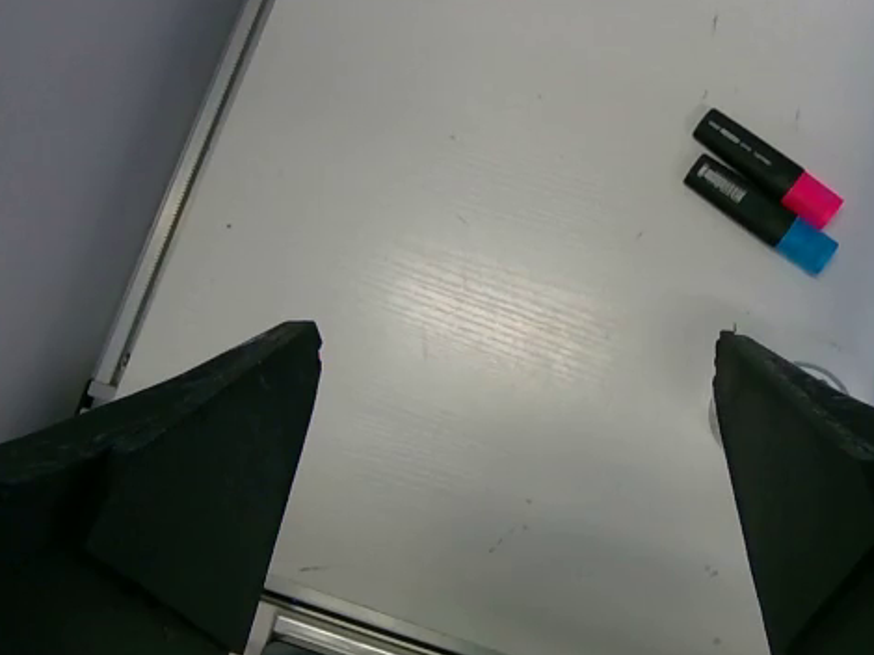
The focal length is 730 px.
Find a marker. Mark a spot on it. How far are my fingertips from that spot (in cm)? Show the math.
Where the fingertips would meet: pixel (511, 343), depth ≈ 14.9 cm
Marker: pixel (774, 172), depth ≈ 46.9 cm
Forward = object depth - fingertip depth = 46.9 - 14.9 = 32.0 cm
Right of the fingertips ≈ 15.6 cm
Down from the fingertips ≈ -7.4 cm
Straight-line distance = sqrt(forward^2 + right^2 + down^2) = sqrt(32.0^2 + 15.6^2 + (-7.4)^2) = 36.4 cm
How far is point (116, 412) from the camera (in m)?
0.095
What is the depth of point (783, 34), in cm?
50.3
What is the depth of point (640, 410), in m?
0.459
